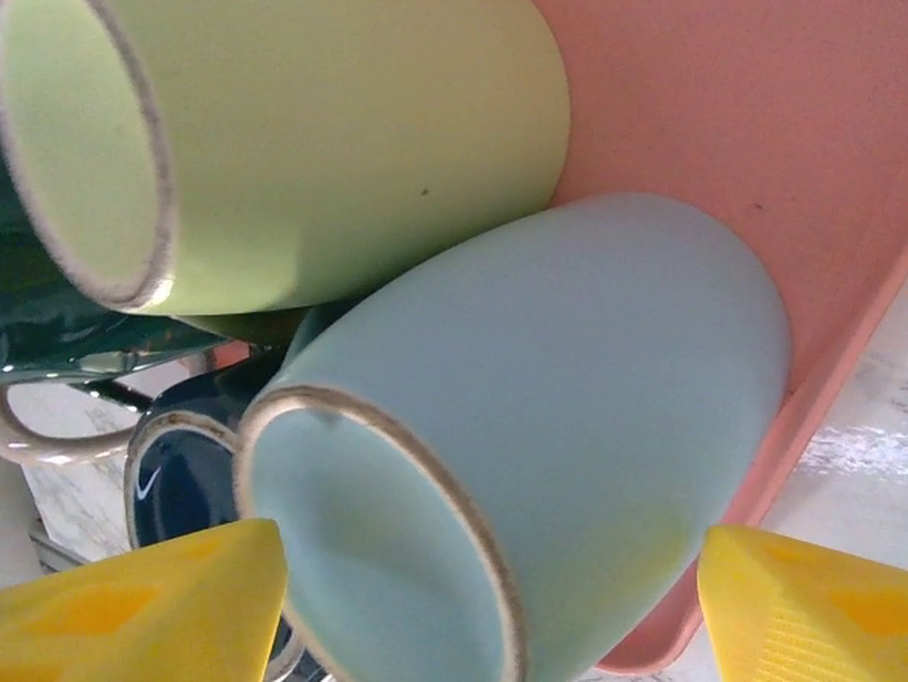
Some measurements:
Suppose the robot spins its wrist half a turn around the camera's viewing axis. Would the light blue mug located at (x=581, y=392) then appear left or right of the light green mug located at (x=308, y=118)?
left
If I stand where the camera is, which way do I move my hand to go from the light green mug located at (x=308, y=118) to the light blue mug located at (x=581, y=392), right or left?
right
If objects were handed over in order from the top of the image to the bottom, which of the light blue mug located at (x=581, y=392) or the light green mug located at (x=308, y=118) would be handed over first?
the light green mug
